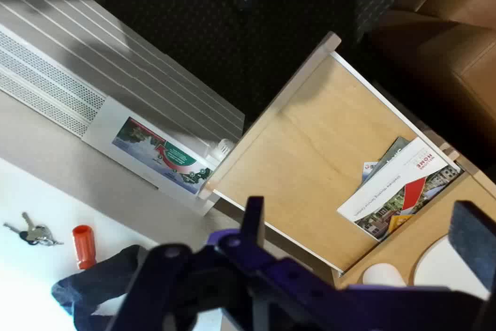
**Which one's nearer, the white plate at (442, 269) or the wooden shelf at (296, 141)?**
the wooden shelf

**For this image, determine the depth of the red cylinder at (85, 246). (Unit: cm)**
about 59.2 cm

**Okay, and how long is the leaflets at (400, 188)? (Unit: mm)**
about 221 mm

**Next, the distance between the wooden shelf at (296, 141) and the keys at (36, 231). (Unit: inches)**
about 18.9 in

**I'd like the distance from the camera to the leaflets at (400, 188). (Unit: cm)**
about 71.1 cm

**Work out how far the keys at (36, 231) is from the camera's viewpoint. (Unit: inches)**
about 23.4 in

